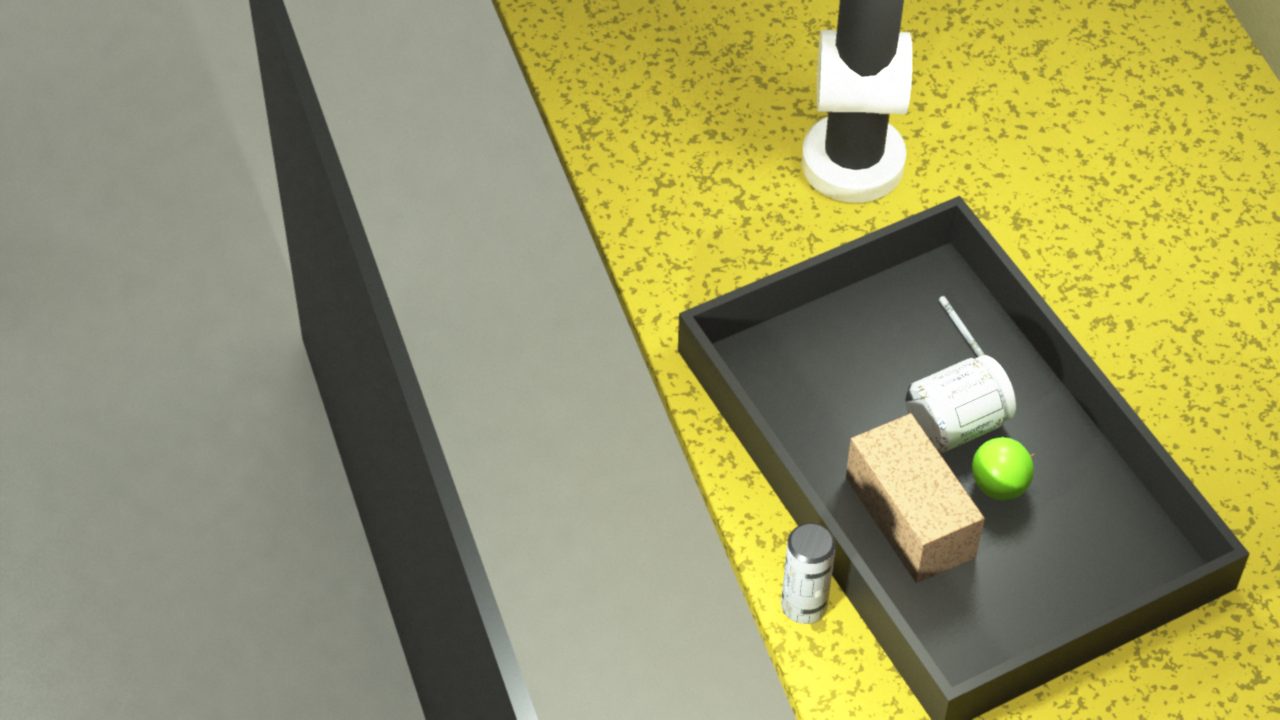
Query: Need depth of pixel (x=616, y=318) from the camera.
(A) 13 feet (B) 9 feet (C) 4 feet (D) 6 feet
Result: (A) 13 feet
Query: Need depth of the pencil at (x=961, y=326) from the camera.
(A) 10 feet (B) 3 feet (C) 6 feet
Result: (A) 10 feet
Query: Need depth of the can at (x=808, y=573) from the camera.
(A) 2 feet (B) 5 feet (C) 9 feet (D) 18 feet
Result: (C) 9 feet
Query: Need depth of the jar at (x=961, y=402) from the camera.
(A) 10 feet (B) 34 feet (C) 64 feet (D) 18 feet
Result: (A) 10 feet
Query: Need depth of pixel (x=374, y=357) from the camera.
(A) 10 feet (B) 14 feet
Result: (A) 10 feet
Query: Need depth of pixel (x=1078, y=432) from the camera.
(A) 5 feet (B) 10 feet
Result: (B) 10 feet
